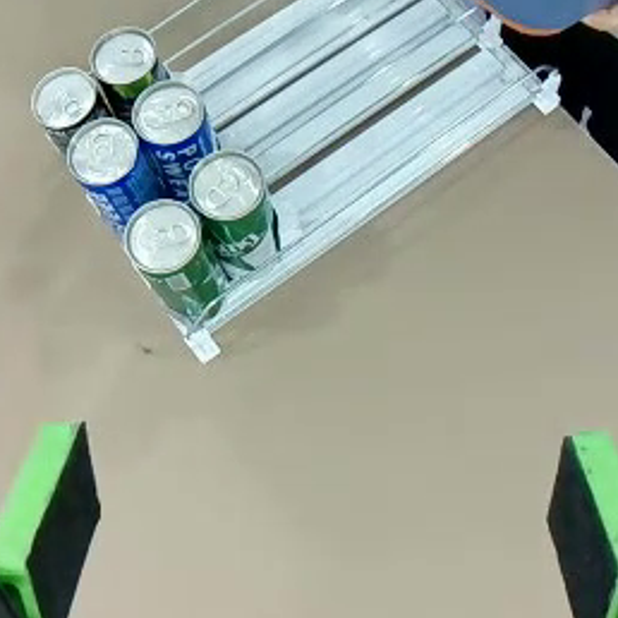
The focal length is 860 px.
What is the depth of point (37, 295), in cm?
69.9
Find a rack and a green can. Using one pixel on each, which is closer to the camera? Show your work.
Rack: pixel (341, 65), depth: about 75.8 cm
Green can: pixel (164, 235), depth: about 56.0 cm
Depths: 56.0 < 75.8
Closer: green can
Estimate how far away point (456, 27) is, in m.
0.767
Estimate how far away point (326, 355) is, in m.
0.665
